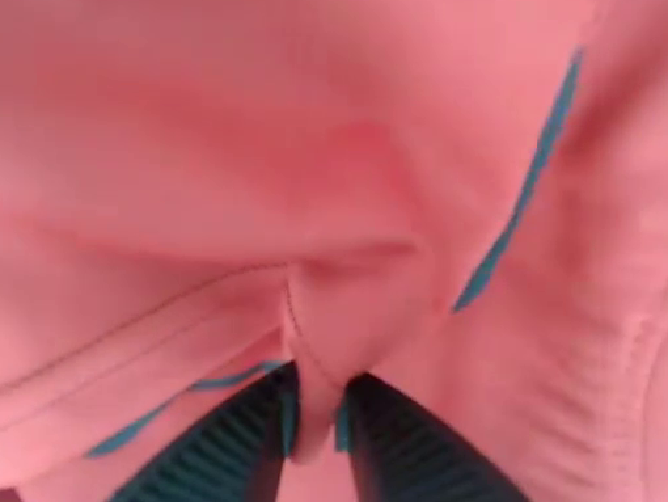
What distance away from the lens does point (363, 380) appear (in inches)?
4.95

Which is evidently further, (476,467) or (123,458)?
(123,458)

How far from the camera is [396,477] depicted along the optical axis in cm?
9.5

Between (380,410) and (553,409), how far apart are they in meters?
0.04

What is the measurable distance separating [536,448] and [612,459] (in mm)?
14

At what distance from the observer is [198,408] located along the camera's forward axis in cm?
13.4

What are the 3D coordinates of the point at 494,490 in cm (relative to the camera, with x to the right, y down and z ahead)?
(2.4, 3.6, 8.8)

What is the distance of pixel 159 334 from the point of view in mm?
124

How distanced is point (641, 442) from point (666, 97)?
0.214 ft

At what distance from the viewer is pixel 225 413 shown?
0.11 m

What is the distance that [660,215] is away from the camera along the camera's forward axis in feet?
0.34

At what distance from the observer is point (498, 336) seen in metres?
0.12

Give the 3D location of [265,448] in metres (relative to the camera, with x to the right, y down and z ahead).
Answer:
(-0.012, 0.034, 0.102)

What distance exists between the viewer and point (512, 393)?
124 millimetres

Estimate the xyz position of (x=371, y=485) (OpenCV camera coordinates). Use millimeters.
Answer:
(6, 39, 97)

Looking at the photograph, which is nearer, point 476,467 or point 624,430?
point 476,467

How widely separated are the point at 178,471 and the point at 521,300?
0.241ft

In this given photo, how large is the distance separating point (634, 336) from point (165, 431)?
100mm

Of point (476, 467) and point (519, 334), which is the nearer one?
point (476, 467)

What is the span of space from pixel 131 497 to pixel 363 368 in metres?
0.06

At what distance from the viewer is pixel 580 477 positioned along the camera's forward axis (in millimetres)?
118
